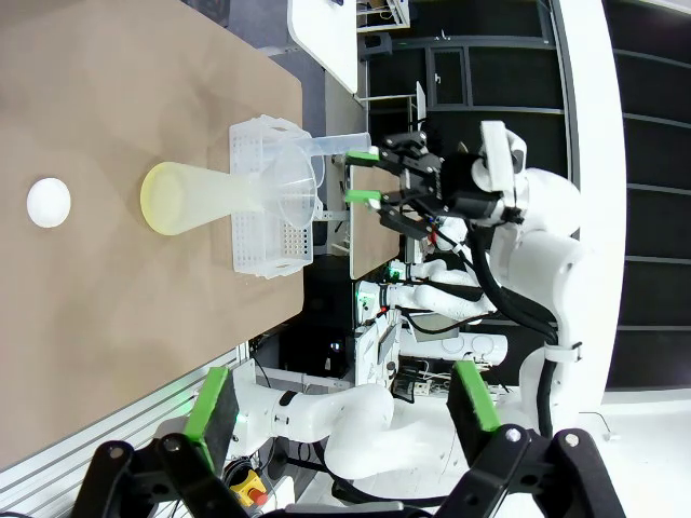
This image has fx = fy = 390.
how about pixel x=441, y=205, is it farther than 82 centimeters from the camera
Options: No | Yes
No

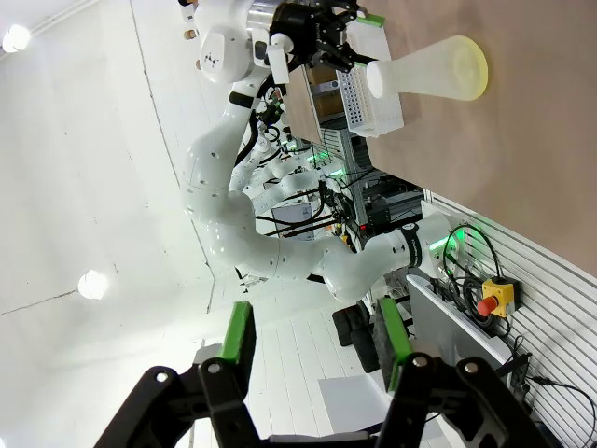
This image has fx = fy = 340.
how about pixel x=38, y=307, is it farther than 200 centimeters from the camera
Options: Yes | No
Yes

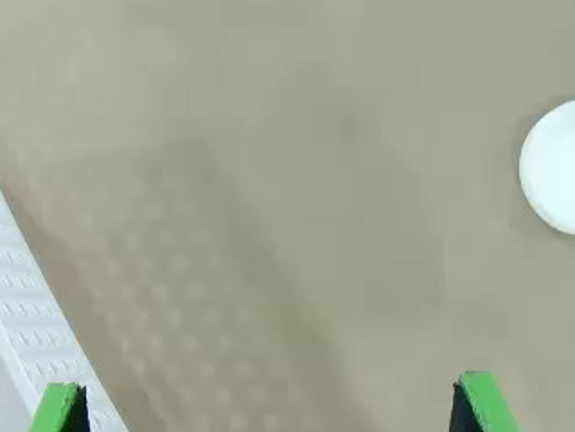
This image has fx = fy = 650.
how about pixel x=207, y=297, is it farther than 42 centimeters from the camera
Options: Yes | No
No

